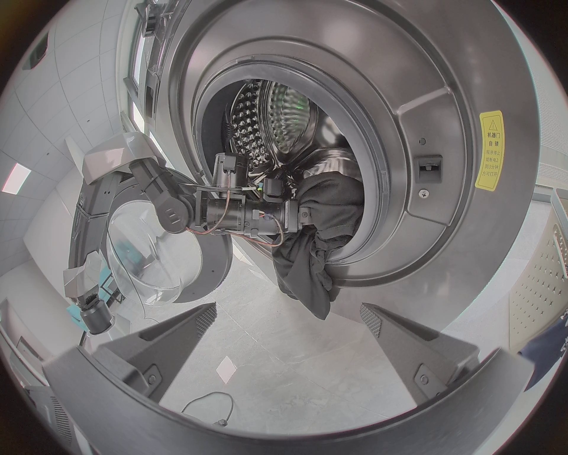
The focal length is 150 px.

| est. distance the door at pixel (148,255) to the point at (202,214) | 23.7 cm |
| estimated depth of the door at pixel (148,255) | 28.3 cm |
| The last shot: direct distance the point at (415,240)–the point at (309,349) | 47.1 cm |
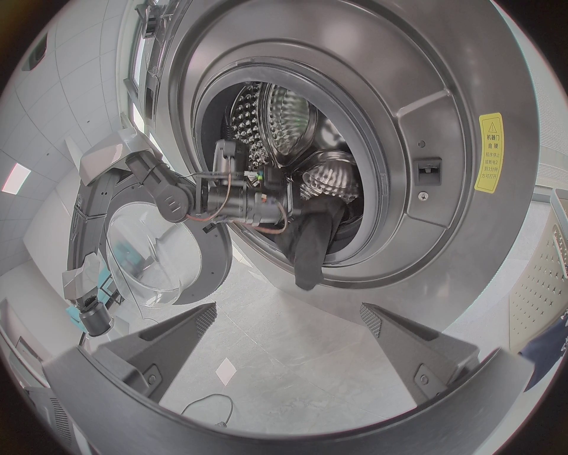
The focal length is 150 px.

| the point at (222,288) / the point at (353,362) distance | 75.1 cm |
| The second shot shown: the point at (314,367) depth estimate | 35.7 cm |
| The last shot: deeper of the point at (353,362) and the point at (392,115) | The point at (353,362) |
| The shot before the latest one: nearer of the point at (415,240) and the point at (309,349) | The point at (415,240) |
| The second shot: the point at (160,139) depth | 29.8 cm |
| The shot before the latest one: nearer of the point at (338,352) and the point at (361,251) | The point at (361,251) |
